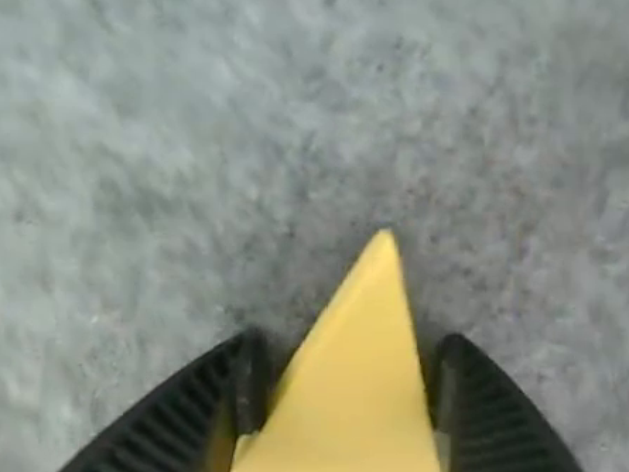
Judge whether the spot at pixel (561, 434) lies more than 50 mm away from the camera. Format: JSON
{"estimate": true}
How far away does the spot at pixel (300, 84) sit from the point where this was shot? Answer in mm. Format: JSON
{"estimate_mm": 89}
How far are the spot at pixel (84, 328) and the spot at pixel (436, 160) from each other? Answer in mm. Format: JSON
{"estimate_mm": 59}
